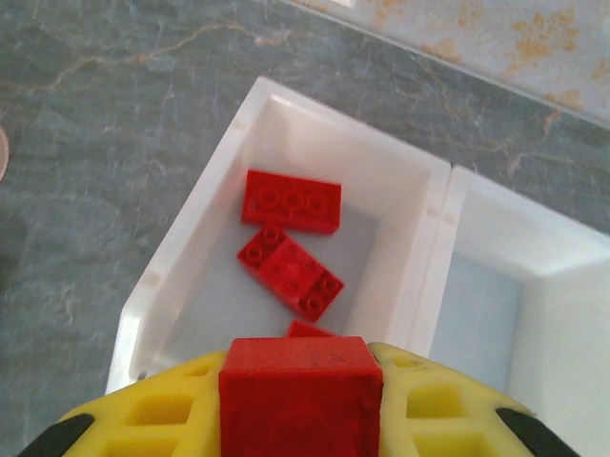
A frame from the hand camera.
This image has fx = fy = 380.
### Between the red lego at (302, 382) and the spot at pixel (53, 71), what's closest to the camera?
The red lego at (302, 382).

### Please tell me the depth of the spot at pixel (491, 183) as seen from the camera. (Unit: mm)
212 mm.

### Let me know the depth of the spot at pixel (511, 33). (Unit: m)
0.34 m.

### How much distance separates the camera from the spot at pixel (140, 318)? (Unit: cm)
16 cm.

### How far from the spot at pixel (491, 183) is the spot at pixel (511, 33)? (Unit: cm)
22 cm.

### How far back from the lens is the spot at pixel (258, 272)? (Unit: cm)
23 cm.

